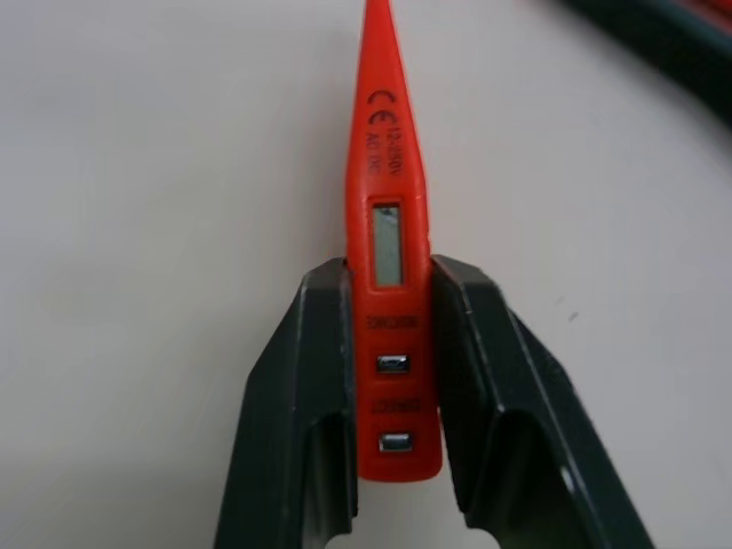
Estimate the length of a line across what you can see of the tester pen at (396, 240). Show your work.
Real size ≈ 1.6 cm
Opposite edges: (347, 243), (429, 239)
Size in the image = sqrt((429 - 347)^2 + (243 - 239)^2) = 82 px
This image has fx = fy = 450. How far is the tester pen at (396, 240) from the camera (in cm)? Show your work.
Distance from the camera = focal length * real size / size in the image = 450 * 1.6 / 82 = 8.8 cm
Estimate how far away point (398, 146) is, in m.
0.090
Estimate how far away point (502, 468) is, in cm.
6.2
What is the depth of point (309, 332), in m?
0.066
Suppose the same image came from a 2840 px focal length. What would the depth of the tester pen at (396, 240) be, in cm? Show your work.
Distance from the camera = focal length * real size / size in the image = 2840 * 1.6 / 82 = 55.4 cm
